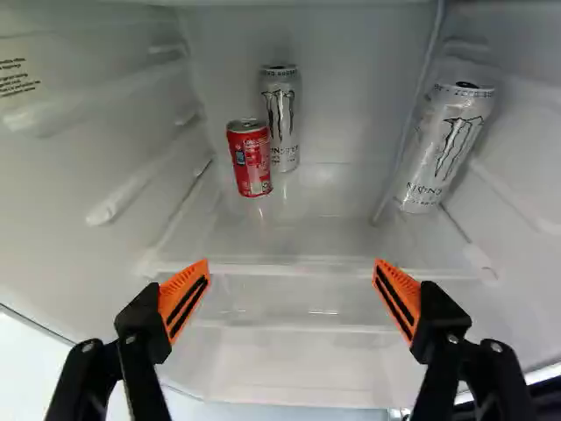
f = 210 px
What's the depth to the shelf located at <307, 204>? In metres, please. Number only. 0.497
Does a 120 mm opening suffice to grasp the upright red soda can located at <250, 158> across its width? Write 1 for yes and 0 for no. 1
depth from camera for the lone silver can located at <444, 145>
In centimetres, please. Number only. 22.1
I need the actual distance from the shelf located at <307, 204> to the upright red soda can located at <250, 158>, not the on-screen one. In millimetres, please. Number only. 244
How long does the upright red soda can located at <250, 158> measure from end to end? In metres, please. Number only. 0.107
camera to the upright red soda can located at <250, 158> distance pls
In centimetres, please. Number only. 27.7
